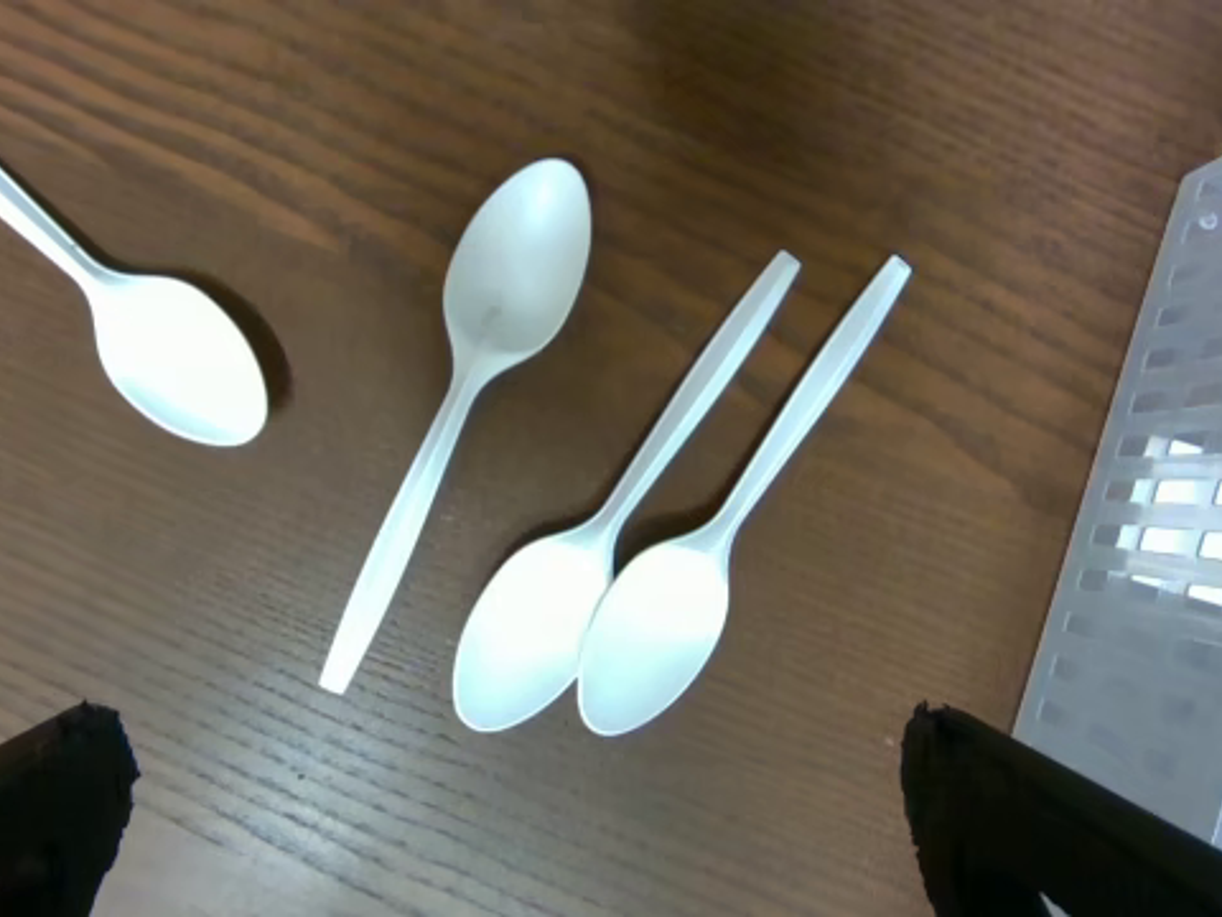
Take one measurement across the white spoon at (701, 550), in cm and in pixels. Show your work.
Actual size ~ 14.0 cm
Opposite edges: (595, 728), (837, 324)
Size in pixels = sqrt((837 - 595)**2 + (728 - 324)**2) = 471 px
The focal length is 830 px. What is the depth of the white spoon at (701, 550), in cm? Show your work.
Depth = focal length * actual size / size in pixels = 830 * 14.0 / 471 = 24.7 cm
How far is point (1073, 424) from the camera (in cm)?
25.4
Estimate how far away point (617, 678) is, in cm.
23.6
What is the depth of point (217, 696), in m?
0.25
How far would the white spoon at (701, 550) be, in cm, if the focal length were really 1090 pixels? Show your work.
Depth = focal length * actual size / size in pixels = 1090 * 14.0 / 471 = 32.4 cm
